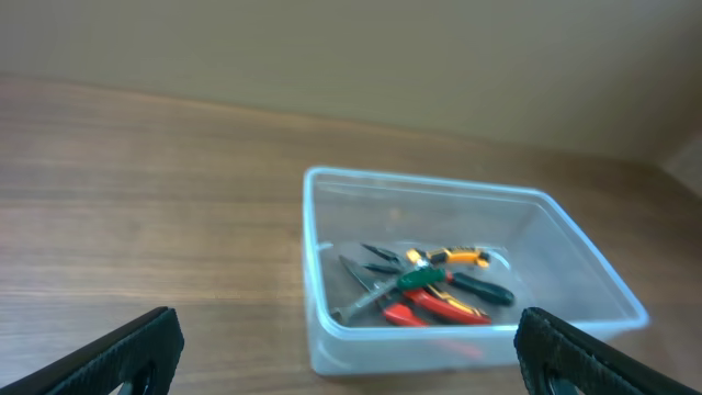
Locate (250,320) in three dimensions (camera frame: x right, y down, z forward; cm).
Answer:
(-9.4, 11.3, 32.8)

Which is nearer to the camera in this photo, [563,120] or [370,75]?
[370,75]

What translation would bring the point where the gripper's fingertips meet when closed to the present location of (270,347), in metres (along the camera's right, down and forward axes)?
(-0.072, 0.098, 0.220)

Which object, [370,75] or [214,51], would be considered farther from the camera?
[370,75]

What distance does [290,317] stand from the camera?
34.1cm

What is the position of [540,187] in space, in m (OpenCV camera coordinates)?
(0.347, -0.021, 0.655)

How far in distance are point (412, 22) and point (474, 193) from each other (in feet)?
1.002

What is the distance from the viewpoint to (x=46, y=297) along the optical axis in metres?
0.299

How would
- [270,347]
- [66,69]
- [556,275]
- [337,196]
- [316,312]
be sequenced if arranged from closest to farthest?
[316,312]
[270,347]
[337,196]
[556,275]
[66,69]

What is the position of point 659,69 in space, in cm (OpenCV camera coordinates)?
(59.8, -25.1, 68.5)

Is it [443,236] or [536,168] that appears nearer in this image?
[443,236]

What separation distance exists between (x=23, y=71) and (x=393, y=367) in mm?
653

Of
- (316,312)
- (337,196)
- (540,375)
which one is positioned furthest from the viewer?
(337,196)

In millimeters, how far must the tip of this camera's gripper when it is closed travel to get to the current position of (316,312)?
180

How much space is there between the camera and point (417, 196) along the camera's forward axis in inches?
16.14

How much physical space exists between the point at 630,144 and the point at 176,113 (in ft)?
3.110

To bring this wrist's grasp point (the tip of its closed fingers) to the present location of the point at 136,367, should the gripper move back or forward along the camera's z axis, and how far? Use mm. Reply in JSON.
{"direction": "back", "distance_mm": 19}

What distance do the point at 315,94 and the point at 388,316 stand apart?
0.409 metres

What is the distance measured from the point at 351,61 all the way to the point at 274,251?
1.161 ft

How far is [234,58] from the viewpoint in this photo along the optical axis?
21.85 inches

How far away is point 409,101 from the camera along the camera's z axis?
0.654 m

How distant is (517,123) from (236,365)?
674mm

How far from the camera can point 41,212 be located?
35.9 cm

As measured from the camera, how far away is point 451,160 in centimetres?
64.1

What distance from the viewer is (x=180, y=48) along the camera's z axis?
1.750ft

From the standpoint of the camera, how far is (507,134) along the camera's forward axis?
0.739 m

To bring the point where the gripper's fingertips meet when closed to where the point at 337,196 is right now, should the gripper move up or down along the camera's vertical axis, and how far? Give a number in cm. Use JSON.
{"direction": "up", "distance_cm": 3.5}
